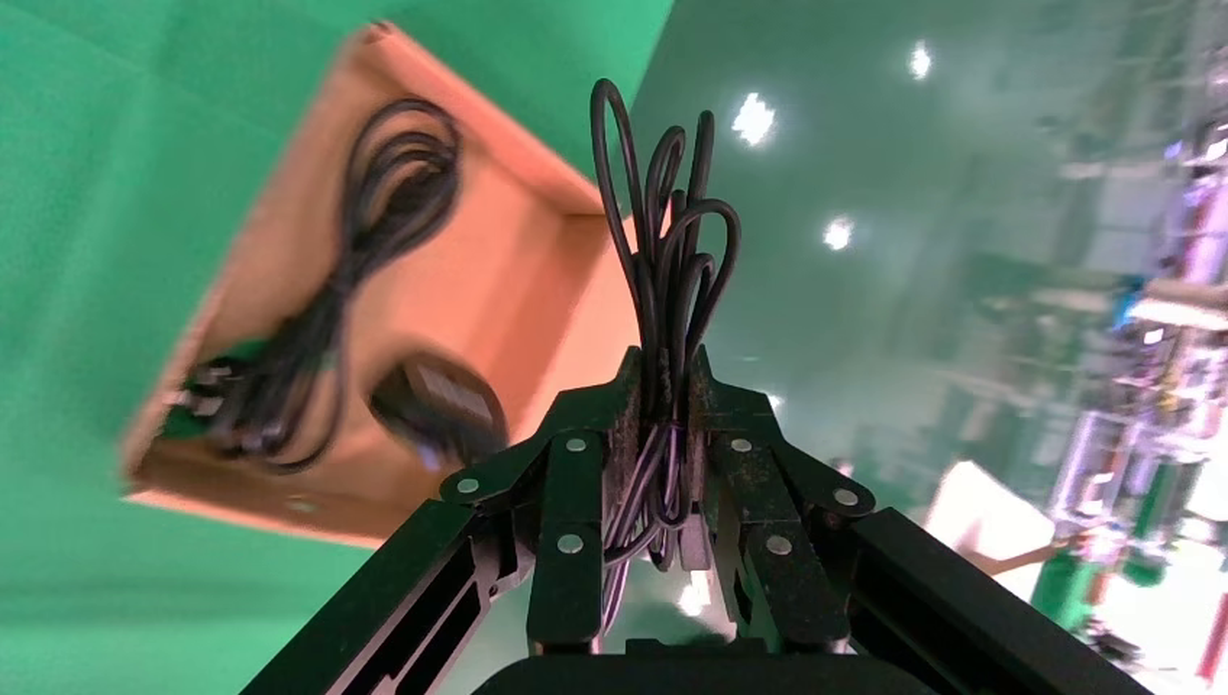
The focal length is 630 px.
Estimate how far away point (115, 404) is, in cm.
29.9
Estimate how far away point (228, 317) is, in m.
0.320
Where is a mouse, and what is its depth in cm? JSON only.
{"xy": [440, 411], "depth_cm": 38.8}
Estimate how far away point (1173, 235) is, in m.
2.562
